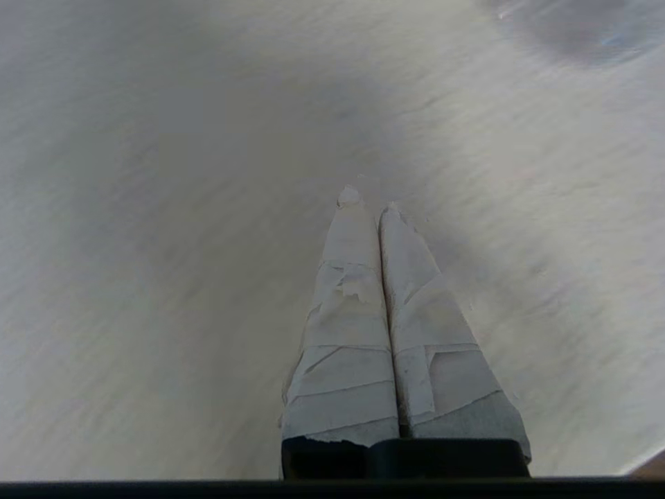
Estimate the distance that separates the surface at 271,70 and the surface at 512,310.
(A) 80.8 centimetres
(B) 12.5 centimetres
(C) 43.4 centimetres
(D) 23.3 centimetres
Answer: (B) 12.5 centimetres
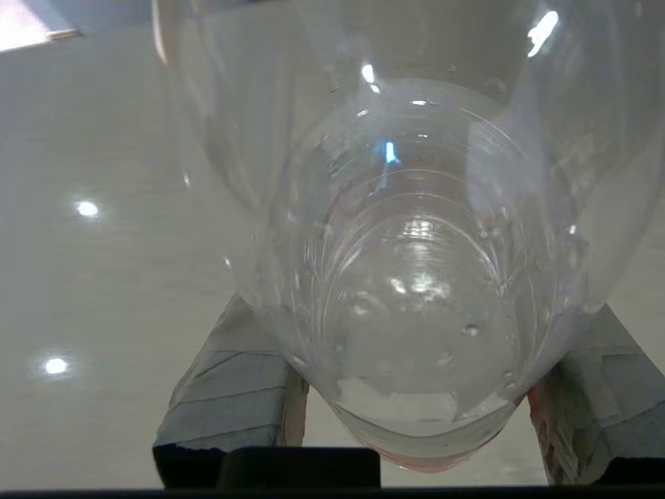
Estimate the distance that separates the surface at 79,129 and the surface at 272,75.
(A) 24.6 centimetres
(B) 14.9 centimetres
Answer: (B) 14.9 centimetres
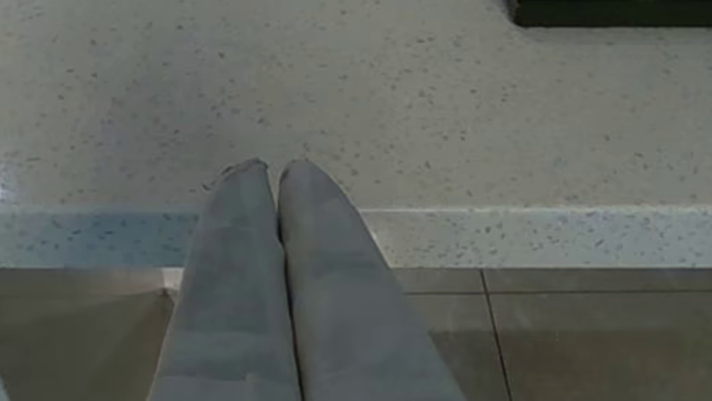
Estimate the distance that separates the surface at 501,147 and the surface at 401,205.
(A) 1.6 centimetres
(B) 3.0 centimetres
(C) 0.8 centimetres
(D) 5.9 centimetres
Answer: (D) 5.9 centimetres
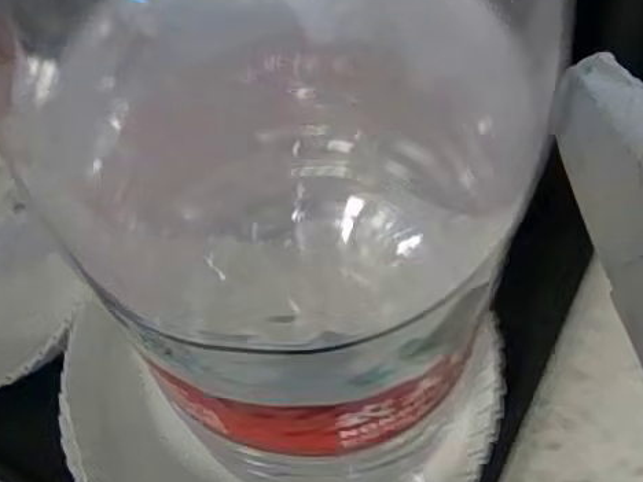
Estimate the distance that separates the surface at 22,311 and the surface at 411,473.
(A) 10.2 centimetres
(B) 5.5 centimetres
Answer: (A) 10.2 centimetres
